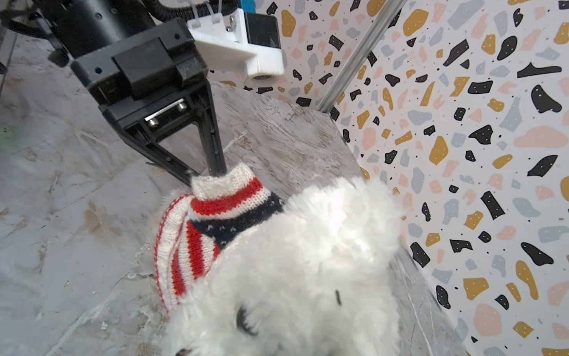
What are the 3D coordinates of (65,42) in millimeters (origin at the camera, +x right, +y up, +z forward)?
(-133, 77, 171)

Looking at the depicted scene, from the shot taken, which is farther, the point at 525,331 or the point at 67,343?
the point at 525,331

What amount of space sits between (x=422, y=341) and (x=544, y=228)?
11.75 inches

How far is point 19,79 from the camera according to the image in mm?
399

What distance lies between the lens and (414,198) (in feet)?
2.139

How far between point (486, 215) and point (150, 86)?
2.084ft

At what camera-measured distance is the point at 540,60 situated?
47.5cm

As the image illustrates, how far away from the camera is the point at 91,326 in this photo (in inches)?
10.35

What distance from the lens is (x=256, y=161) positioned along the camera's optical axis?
0.542 metres

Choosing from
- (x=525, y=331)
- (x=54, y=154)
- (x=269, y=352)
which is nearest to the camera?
(x=269, y=352)

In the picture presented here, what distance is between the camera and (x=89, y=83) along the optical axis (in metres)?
0.144

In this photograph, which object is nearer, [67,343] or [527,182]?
[67,343]

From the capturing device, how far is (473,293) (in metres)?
0.530

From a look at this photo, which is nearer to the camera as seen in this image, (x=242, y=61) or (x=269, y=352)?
(x=269, y=352)

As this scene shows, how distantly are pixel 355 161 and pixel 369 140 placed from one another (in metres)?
0.073

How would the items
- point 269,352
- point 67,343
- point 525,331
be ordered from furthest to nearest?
point 525,331 → point 67,343 → point 269,352

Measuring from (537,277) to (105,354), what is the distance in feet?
2.217

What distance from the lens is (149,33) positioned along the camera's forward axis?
158mm

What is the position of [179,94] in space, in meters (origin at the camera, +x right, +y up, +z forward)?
(-0.068, 0.051, 0.178)

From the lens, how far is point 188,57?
17.1 cm

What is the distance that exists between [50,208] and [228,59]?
27.0 cm

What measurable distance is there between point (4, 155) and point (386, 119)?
74.9 cm

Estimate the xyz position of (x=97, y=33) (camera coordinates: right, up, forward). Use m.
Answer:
(-0.109, 0.079, 0.165)
